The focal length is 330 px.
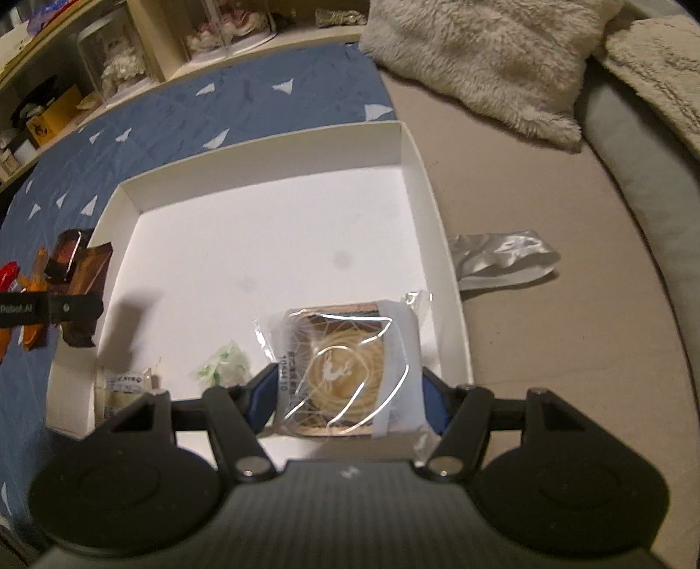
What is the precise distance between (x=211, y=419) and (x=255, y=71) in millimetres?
548

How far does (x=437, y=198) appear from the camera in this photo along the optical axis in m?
0.300

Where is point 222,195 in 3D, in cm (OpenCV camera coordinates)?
(-13.3, -10.7, 31.3)

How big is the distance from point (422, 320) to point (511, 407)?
0.145 m

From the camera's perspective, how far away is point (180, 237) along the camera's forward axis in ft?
0.968

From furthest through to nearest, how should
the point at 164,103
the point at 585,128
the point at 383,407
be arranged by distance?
the point at 164,103 > the point at 585,128 > the point at 383,407

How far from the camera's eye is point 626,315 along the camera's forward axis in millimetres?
226

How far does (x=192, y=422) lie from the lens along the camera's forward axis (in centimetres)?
8.2

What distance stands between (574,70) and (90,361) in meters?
0.611

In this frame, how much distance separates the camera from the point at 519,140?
0.334 m

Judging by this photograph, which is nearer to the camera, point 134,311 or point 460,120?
point 134,311

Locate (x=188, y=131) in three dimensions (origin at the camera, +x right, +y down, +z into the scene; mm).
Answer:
(-228, -235, 377)

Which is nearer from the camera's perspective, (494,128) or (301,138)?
(301,138)

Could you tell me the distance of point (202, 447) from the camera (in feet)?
0.609

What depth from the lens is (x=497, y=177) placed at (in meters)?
0.308

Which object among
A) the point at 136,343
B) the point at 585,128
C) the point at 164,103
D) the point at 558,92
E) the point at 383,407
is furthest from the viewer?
the point at 164,103

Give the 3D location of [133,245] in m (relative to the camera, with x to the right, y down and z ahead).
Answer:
(-0.241, -0.058, 0.303)

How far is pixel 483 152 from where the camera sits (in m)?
0.327

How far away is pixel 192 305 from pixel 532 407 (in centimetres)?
25.8

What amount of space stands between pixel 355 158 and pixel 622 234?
1.024ft

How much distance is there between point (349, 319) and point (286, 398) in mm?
43

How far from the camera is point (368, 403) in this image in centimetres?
12.4

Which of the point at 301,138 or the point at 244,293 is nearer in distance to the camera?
the point at 244,293
